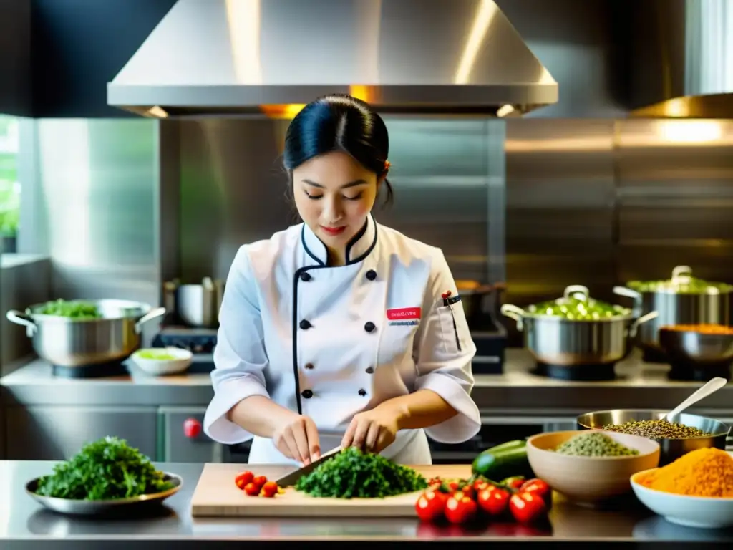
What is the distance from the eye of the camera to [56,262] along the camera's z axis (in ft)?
14.7

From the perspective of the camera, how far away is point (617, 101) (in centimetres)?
450

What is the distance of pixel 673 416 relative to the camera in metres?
2.33

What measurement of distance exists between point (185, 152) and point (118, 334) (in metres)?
1.05

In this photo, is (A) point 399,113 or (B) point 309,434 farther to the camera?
(A) point 399,113

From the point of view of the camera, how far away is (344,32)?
342 centimetres

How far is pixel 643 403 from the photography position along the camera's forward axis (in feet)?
12.4

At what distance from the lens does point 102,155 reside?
14.6ft

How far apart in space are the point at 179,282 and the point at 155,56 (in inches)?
56.6

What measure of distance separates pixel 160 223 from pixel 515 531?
112 inches

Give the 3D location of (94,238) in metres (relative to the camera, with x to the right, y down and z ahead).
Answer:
(-1.16, -0.16, 4.47)

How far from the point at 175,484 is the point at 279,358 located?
51cm

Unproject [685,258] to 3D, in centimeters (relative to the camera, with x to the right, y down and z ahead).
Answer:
(140, -7, 463)

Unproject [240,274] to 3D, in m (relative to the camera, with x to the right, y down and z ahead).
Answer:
(-0.30, 0.00, 2.52)

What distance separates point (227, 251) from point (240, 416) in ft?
7.55

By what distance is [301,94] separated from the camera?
325cm

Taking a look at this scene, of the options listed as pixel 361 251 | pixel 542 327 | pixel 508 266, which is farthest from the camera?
pixel 508 266

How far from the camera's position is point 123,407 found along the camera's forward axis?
3820 millimetres

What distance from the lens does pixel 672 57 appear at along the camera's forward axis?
3.88 meters

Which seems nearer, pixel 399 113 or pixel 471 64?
pixel 471 64

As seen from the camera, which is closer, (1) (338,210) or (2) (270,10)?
(1) (338,210)

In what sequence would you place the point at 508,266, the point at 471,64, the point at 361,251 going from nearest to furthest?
the point at 361,251
the point at 471,64
the point at 508,266

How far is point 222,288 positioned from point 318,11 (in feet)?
4.87
